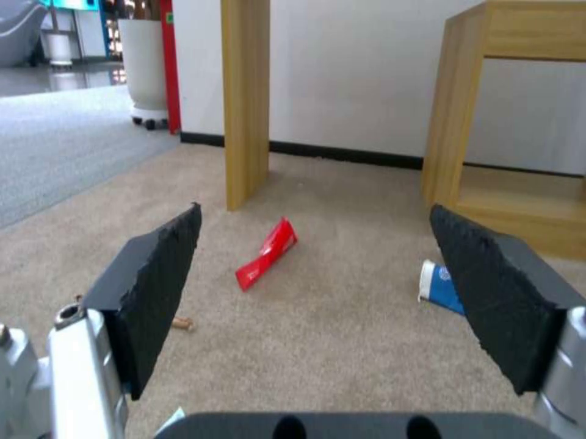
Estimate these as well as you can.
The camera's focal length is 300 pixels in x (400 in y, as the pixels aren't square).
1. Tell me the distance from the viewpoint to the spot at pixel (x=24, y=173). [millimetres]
about 1170 millimetres
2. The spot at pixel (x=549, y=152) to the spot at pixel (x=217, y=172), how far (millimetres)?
about 1454 millimetres
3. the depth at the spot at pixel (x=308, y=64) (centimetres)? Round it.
about 140 centimetres
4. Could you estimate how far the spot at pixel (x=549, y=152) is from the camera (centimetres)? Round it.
about 128 centimetres
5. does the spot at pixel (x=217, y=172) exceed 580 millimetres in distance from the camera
yes
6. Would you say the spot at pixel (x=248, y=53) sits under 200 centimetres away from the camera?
yes
